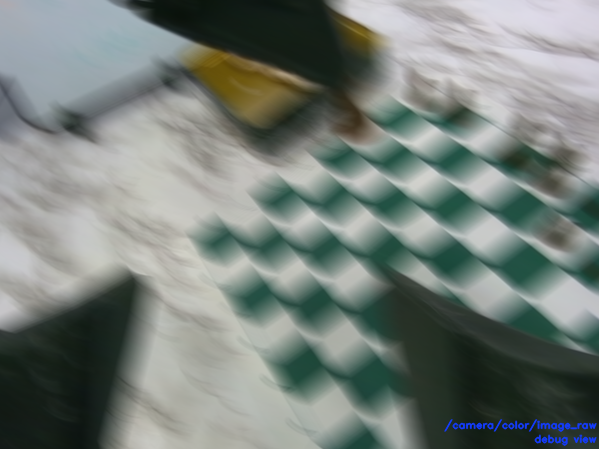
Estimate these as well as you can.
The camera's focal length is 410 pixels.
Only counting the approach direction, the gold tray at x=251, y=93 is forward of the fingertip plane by 367 mm.
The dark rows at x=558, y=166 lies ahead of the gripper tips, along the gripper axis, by 153 mm.
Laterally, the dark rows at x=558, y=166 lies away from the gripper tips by 223 mm right.
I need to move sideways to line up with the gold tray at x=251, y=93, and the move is 24 mm left.
